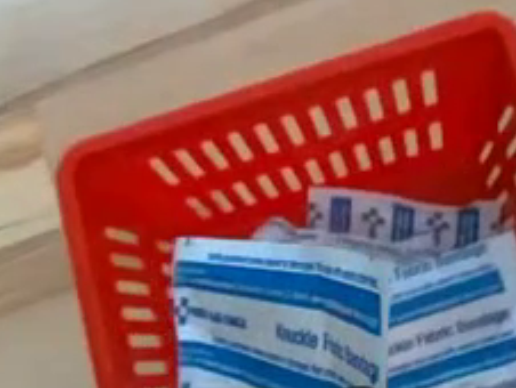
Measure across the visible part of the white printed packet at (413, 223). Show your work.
Physical size ≈ 5.3 cm
Endpoints: (307, 214), (493, 230)
Size in the image = sqrt((493 - 307)^2 + (230 - 214)^2) = 187 px
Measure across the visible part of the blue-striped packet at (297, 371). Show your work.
Physical size ≈ 5.4 cm
Endpoints: (179, 366), (384, 375)
Size in the image = sqrt((384 - 179)^2 + (375 - 366)^2) = 205 px
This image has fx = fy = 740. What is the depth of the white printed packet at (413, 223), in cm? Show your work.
Distance = focal length * physical size / size in the image = 740 * 5.3 / 187 = 21.0 cm
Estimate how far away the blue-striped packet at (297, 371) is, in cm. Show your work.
Distance = focal length * physical size / size in the image = 740 * 5.4 / 205 = 19.5 cm
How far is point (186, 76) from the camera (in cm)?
24.0
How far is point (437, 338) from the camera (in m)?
0.19
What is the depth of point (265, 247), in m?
0.20
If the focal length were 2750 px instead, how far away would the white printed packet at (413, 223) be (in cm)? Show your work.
Distance = focal length * physical size / size in the image = 2750 * 5.3 / 187 = 77.9 cm
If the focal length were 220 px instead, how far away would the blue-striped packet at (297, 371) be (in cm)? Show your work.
Distance = focal length * physical size / size in the image = 220 * 5.4 / 205 = 5.8 cm
